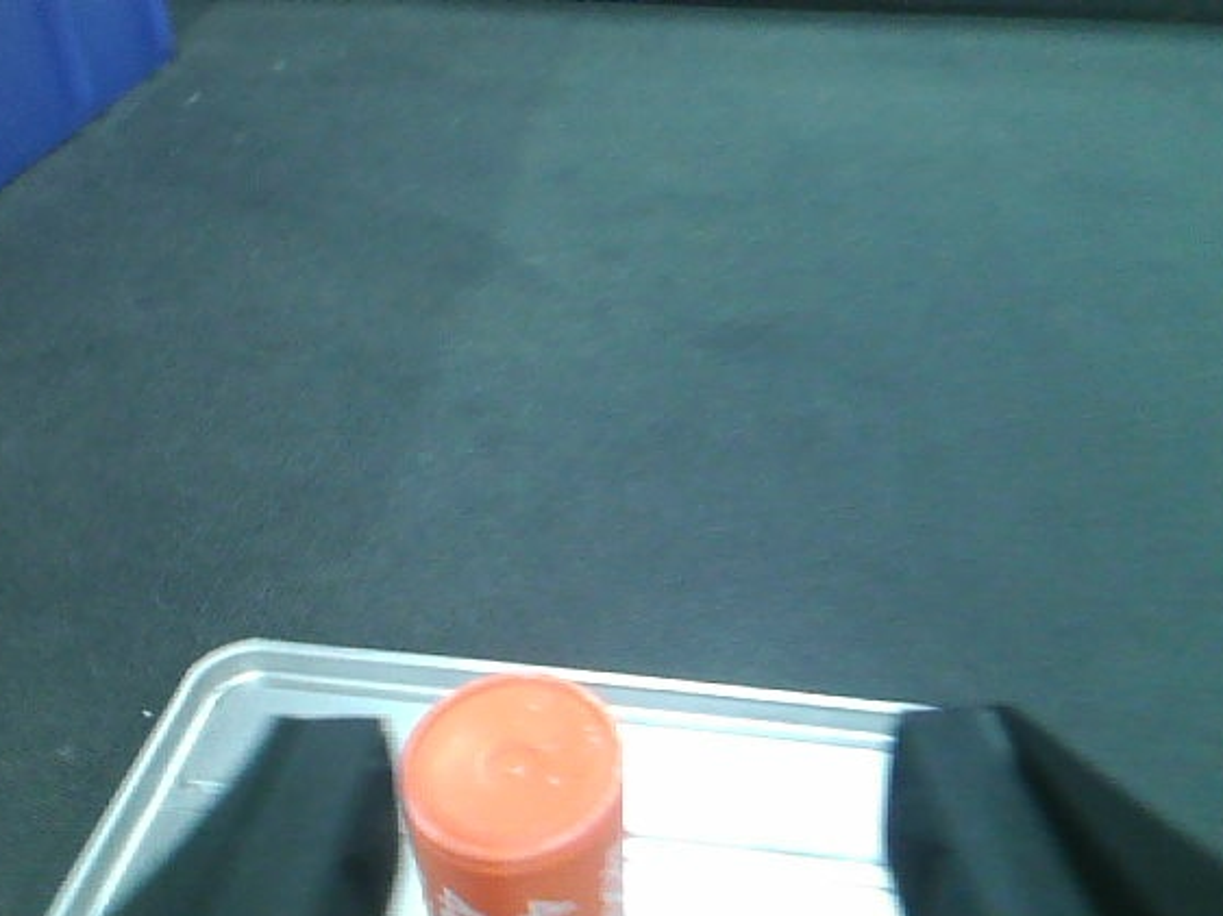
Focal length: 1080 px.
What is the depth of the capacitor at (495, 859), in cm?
21.1
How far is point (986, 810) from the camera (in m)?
0.105
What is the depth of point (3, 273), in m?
0.516
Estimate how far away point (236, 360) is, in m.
0.462
